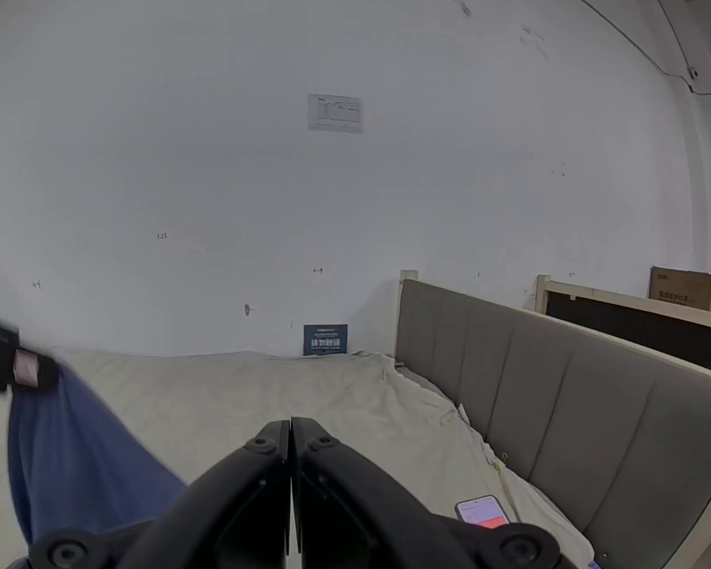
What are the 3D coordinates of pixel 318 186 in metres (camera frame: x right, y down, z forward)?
(-0.133, -0.373, 1.176)

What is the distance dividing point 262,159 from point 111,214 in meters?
0.64

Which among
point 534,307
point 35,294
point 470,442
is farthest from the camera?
point 534,307

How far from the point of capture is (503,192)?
4.602ft

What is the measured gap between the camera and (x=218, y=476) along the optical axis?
6.4 cm

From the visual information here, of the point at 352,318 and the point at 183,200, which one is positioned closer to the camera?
the point at 183,200

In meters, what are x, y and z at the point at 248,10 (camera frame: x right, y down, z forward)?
(-0.401, -1.204, 0.993)

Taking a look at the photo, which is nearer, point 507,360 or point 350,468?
point 350,468

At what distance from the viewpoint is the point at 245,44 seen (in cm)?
101.8

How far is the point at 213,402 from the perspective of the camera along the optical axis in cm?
74.0

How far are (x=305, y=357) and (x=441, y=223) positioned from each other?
2.567 feet

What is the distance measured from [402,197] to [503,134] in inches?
26.58

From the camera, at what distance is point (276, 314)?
46.85 inches

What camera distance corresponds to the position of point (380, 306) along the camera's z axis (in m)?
1.30

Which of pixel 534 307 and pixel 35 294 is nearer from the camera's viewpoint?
pixel 35 294

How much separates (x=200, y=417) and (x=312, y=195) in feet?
2.84

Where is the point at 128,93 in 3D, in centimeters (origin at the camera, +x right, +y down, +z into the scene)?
(-88.5, -80.0, 91.2)

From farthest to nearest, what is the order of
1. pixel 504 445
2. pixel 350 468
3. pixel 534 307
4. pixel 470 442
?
pixel 534 307, pixel 470 442, pixel 504 445, pixel 350 468

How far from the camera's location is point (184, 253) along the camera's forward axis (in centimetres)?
106.9

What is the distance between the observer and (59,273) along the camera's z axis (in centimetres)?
91.9

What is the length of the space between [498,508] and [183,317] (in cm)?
115.6

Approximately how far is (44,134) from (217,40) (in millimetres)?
885

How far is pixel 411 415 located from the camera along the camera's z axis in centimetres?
74.6
